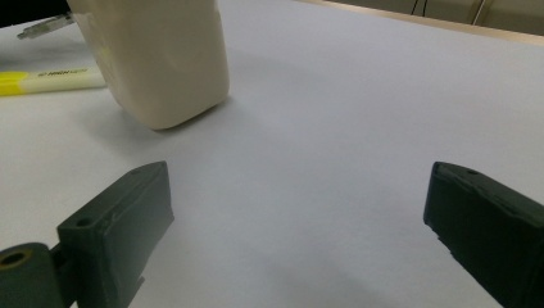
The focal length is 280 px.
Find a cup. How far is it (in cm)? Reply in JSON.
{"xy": [155, 41], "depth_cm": 16.9}
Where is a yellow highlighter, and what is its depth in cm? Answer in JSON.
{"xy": [19, 82], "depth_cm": 25.9}
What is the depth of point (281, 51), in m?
0.316
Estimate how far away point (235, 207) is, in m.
0.162
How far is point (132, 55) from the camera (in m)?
0.168
